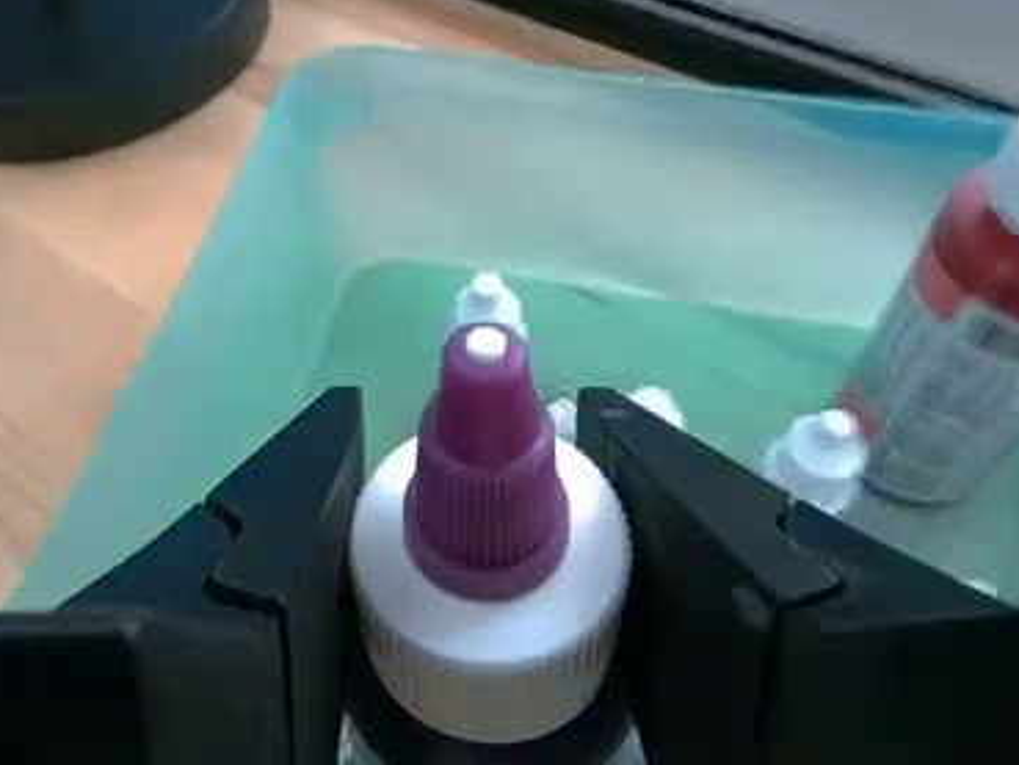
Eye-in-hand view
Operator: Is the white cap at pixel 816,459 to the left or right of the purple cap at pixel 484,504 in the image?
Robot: right
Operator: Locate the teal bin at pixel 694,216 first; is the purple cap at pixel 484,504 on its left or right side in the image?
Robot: left
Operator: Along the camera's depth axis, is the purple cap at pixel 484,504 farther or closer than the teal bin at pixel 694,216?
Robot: closer
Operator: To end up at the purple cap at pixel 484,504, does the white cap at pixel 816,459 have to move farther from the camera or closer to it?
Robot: closer
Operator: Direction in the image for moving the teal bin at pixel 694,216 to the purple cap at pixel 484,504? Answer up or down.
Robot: down
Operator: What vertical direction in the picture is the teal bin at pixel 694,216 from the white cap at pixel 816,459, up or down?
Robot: up
